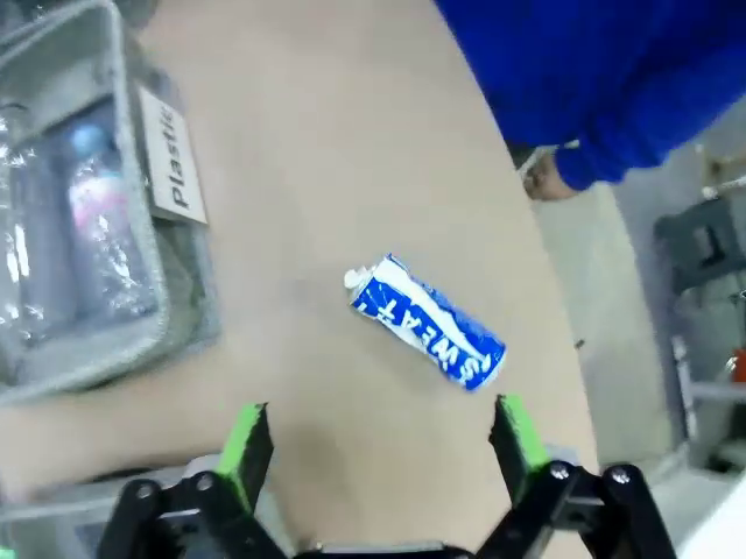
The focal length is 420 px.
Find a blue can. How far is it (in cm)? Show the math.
Location: (428, 323)
Endpoints: (358, 270), (496, 378)
Size in the image = sqrt((496 - 358)**2 + (378 - 270)**2) = 175 px
Actual size ~ 13.5 cm
Depth = focal length * actual size / size in the image = 420 * 13.5 / 175 = 32.4 cm
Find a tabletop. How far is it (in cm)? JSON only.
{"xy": [351, 175], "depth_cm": 36.4}
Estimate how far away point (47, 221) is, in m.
0.298
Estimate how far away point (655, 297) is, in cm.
141.8
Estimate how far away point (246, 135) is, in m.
0.353
